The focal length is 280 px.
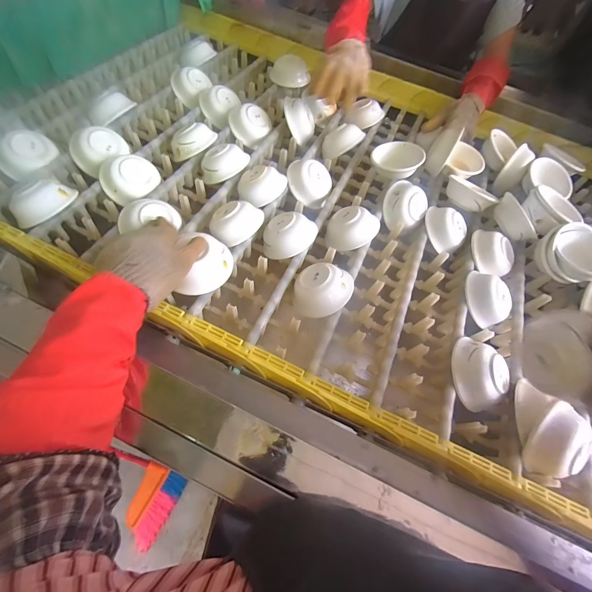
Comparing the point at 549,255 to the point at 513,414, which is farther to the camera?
the point at 549,255

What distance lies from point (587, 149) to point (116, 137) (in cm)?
121.0

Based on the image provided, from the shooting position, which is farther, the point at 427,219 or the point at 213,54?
the point at 213,54

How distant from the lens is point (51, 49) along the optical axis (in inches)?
25.65

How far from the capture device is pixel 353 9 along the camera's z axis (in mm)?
664

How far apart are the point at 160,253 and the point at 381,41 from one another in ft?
3.140

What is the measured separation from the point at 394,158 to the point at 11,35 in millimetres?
835

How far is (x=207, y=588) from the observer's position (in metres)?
0.173

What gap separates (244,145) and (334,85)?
0.237 m

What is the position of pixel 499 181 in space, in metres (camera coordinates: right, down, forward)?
(0.495, -0.279, 0.691)

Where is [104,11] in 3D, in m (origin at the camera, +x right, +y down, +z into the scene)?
(-0.485, -0.720, 0.718)

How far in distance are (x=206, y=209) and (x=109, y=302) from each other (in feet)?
0.987

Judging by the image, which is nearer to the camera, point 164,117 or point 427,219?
point 427,219

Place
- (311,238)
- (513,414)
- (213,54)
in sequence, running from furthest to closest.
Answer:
(213,54) → (311,238) → (513,414)

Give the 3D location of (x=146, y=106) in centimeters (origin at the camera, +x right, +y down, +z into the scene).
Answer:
(-37.0, -47.0, 70.2)

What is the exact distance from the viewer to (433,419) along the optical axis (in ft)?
1.477

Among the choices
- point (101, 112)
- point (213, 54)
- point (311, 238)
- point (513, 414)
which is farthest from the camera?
point (213, 54)

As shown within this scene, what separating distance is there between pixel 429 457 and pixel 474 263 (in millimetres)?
380

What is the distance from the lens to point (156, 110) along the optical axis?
716 mm

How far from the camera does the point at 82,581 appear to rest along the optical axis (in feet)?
0.529

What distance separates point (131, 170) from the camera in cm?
53.4

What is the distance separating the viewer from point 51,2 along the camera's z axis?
605 mm

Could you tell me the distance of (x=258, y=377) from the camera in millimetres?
403
